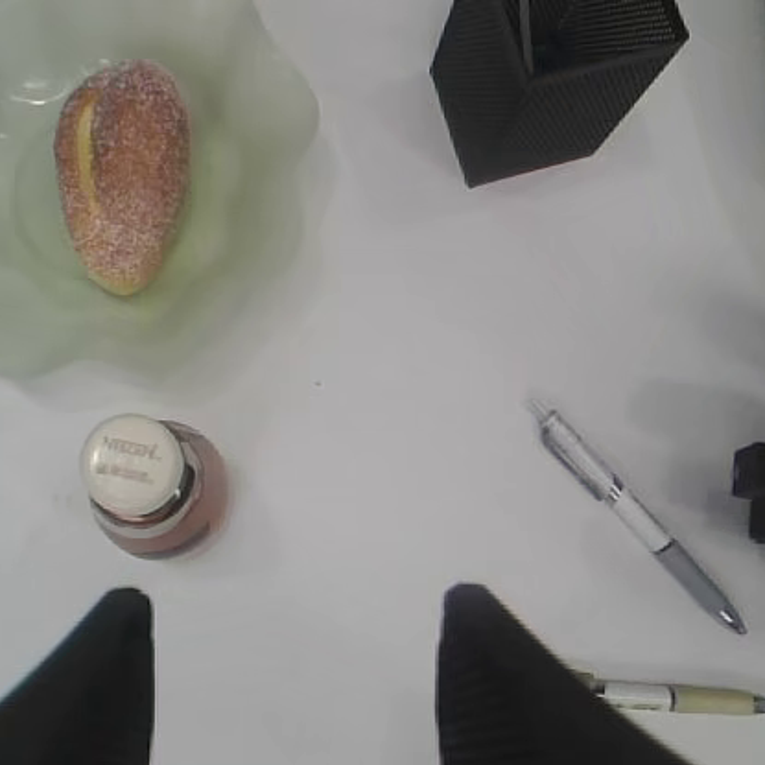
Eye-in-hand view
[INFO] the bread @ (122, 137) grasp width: 6 cm.
